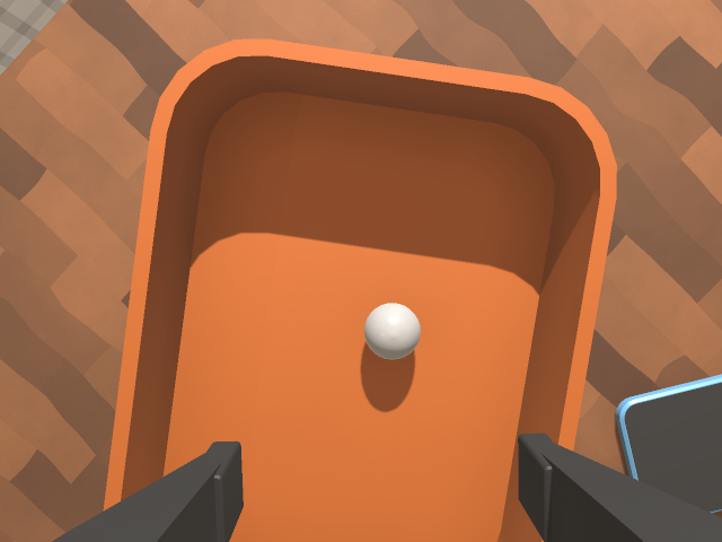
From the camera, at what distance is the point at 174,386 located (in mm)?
318

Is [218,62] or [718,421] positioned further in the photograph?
[718,421]

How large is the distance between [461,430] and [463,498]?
0.041m

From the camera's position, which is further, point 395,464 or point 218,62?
point 395,464

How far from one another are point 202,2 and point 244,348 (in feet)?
0.653

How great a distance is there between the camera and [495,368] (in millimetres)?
317

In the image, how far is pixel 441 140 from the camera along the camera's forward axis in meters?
0.310

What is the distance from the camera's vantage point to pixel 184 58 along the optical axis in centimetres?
31.1

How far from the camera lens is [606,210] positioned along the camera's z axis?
252 millimetres

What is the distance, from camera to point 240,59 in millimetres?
253

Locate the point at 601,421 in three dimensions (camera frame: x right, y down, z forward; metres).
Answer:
(0.142, 0.089, 0.322)

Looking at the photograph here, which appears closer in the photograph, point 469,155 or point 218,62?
point 218,62

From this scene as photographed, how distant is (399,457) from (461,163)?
175mm

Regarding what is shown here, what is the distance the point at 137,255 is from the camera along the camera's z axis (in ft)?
0.833

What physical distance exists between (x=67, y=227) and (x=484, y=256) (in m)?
0.243

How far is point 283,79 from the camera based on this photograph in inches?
11.19

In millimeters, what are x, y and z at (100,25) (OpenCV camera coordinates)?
(-148, -140, 311)
